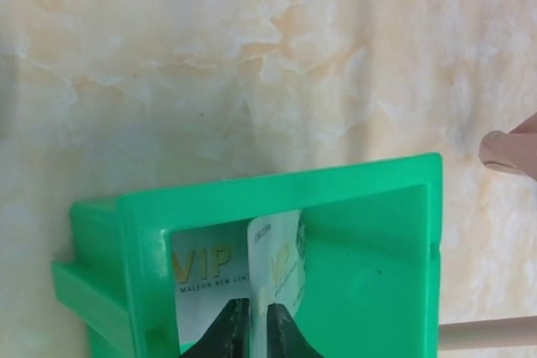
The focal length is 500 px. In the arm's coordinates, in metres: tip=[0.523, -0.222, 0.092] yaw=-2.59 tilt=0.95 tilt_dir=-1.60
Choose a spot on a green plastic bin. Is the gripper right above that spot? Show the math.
Green plastic bin: pixel (390, 323)
Spot straight below the gripper: (176, 291)
Error right in the image ≈ 0.070 m
Error up in the image ≈ -0.015 m
Image right, in the arm's axes = (cos(yaw), sin(yaw)) = (cos(-2.59), sin(-2.59)) = (-0.852, -0.524)
Image up, in the arm's axes = (-sin(yaw), cos(yaw)) = (0.524, -0.852)
Move = error right × image right + error up × image up = 0.070 × (-0.852, -0.524) + (-0.015) × (0.524, -0.852) = (-0.068, -0.024) m
Target = tip + move = (0.523, -0.222) + (-0.068, -0.024) = (0.455, -0.246) m
Distance to move = √((-0.068)² + (-0.024)²) = 0.072 m
Lined up (within 0.02 m)? 0.072 ≥ 0.02, so no
